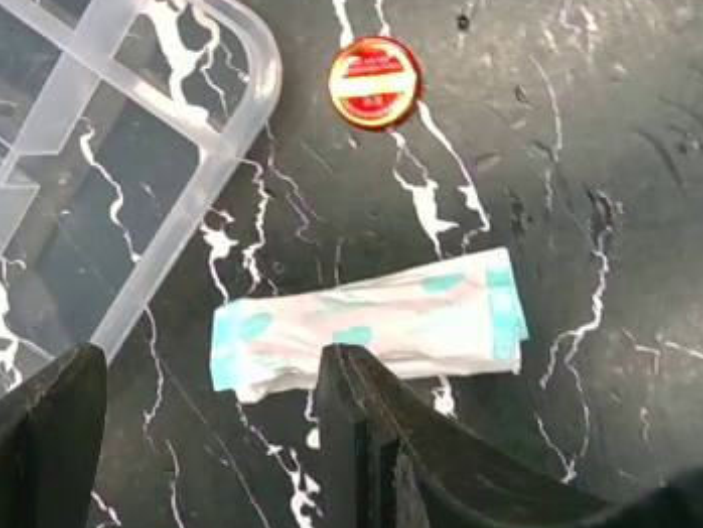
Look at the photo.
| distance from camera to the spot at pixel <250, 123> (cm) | 21.4 |
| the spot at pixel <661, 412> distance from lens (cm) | 23.1 |
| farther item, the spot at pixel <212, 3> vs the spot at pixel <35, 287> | spot at pixel <35, 287> |
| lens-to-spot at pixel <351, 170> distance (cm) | 23.6 |
